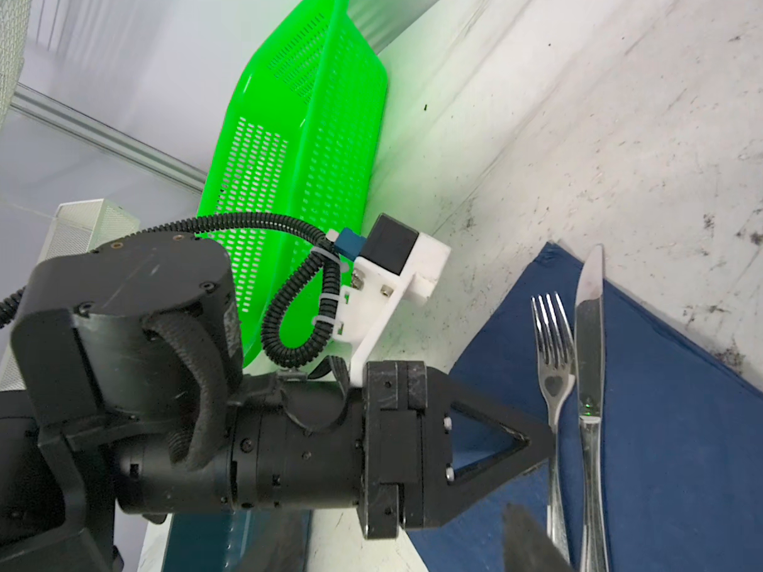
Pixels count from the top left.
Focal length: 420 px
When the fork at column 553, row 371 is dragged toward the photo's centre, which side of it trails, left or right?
right
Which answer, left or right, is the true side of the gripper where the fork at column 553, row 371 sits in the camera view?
right
